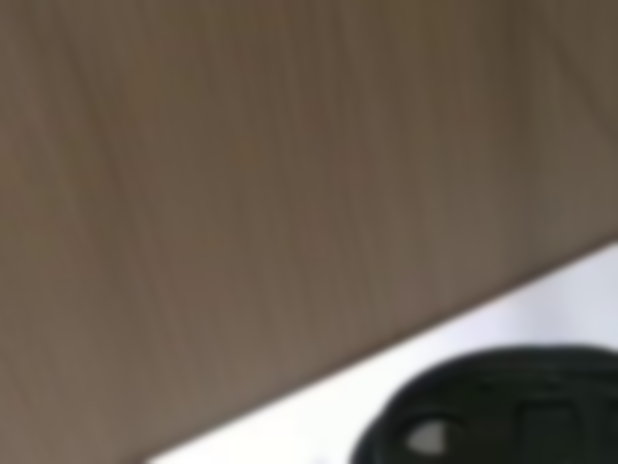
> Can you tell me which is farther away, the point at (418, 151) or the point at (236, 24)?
The point at (418, 151)
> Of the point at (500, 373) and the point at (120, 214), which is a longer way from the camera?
The point at (120, 214)
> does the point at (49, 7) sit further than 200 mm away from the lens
Yes
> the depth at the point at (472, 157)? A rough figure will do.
Approx. 428 mm
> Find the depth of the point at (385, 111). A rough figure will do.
Approx. 395 mm
